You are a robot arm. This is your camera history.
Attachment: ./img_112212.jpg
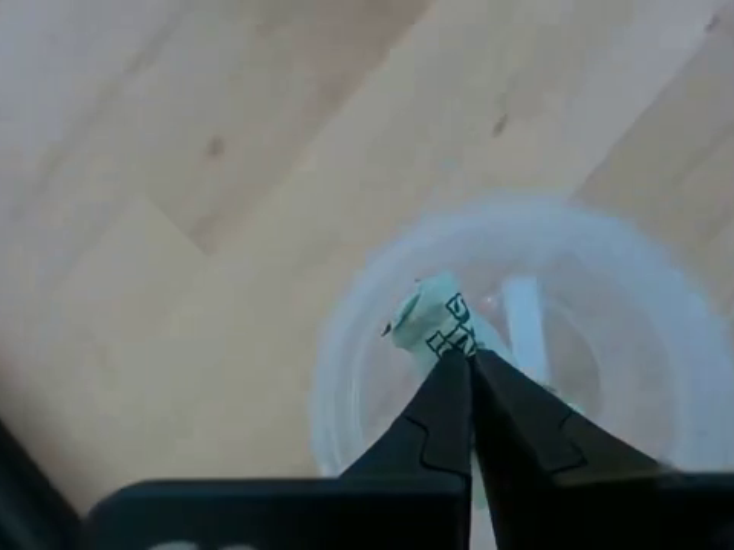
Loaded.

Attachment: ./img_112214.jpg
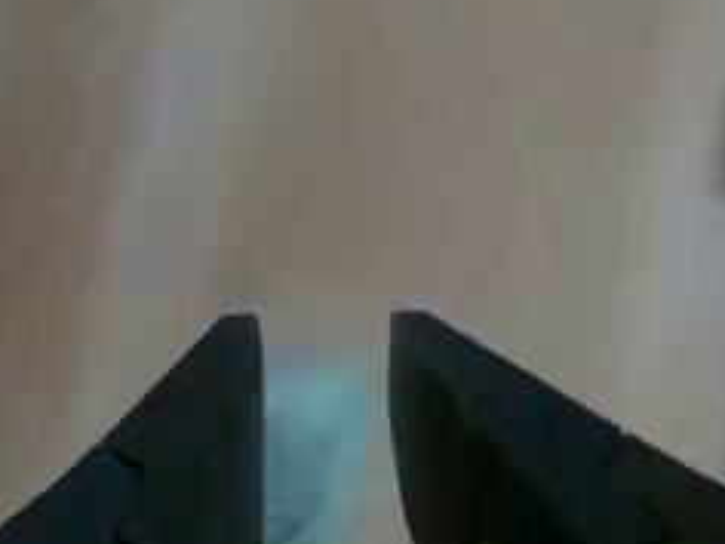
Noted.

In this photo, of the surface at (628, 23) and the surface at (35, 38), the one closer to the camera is the surface at (35, 38).
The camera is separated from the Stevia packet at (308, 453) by 19.4 cm.
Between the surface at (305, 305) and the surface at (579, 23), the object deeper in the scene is the surface at (579, 23).
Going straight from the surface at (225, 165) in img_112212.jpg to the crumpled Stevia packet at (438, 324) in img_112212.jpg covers 13.3 cm.
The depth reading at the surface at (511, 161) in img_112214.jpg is 21.2 cm.
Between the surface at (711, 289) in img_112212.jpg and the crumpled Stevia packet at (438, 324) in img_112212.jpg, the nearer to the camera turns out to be the crumpled Stevia packet at (438, 324) in img_112212.jpg.
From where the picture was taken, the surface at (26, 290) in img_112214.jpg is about 16.0 cm away.
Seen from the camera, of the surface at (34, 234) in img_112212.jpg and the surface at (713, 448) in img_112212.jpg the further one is the surface at (34, 234) in img_112212.jpg.
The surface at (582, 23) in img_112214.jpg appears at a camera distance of 21.9 cm.
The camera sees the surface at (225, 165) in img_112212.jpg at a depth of 21.0 cm.
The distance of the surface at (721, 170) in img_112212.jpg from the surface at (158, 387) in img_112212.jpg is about 22.6 cm.
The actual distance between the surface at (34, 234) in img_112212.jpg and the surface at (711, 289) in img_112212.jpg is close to 27.0 cm.
